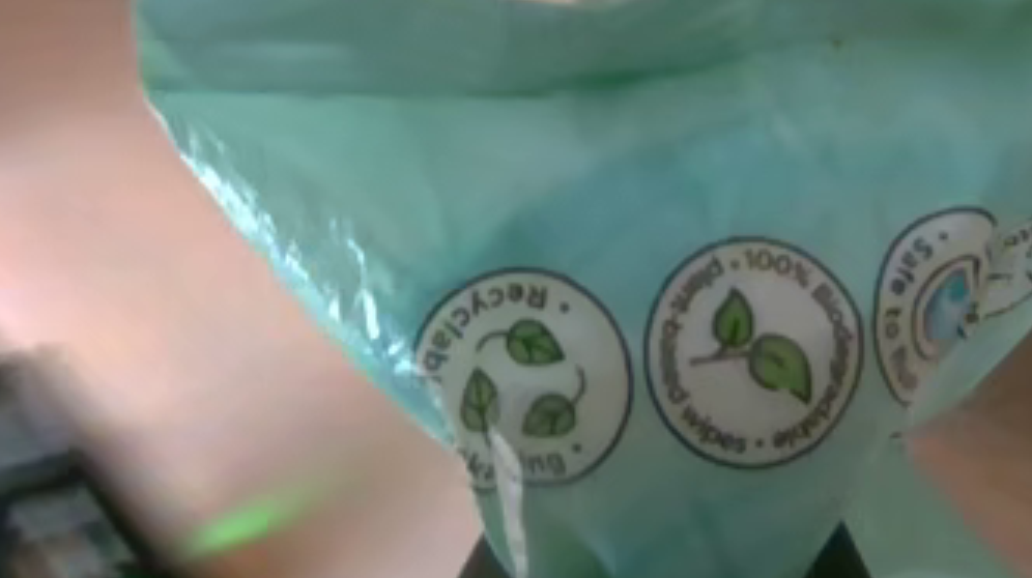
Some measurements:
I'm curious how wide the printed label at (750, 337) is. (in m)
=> 0.014 m
